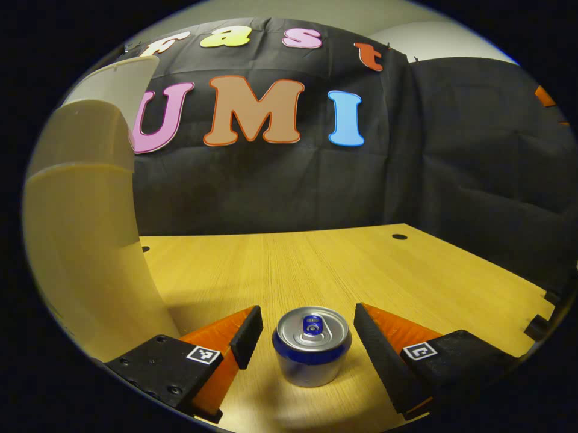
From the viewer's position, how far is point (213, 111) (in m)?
0.481

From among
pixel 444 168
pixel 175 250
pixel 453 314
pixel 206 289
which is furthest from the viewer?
pixel 444 168

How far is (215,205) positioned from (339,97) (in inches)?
24.49

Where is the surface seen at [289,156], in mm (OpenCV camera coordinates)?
(0, -229, 605)

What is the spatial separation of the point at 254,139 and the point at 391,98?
62.5cm

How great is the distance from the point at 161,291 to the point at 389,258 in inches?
19.41

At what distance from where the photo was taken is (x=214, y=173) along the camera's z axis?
558 mm

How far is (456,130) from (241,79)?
85.4 centimetres

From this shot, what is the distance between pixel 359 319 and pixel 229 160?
580 mm

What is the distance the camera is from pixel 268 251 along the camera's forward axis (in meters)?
0.475

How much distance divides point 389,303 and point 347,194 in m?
0.536

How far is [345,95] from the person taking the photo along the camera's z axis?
55.3 centimetres

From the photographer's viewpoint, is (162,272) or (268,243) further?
(268,243)

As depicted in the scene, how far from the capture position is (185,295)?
27.1 centimetres

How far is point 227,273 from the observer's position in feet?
1.179

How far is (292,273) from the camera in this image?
1.189 feet

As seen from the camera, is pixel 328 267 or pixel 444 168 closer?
pixel 328 267

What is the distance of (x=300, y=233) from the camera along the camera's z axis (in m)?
0.617

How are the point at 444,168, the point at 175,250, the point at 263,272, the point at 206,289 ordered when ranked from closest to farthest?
the point at 206,289, the point at 263,272, the point at 175,250, the point at 444,168

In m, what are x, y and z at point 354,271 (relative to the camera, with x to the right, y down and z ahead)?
(0.130, 0.127, 0.354)

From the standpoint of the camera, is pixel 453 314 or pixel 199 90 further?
pixel 199 90

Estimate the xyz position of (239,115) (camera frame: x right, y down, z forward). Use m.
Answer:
(-0.164, -0.361, 0.509)

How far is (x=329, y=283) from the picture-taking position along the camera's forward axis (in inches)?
12.52
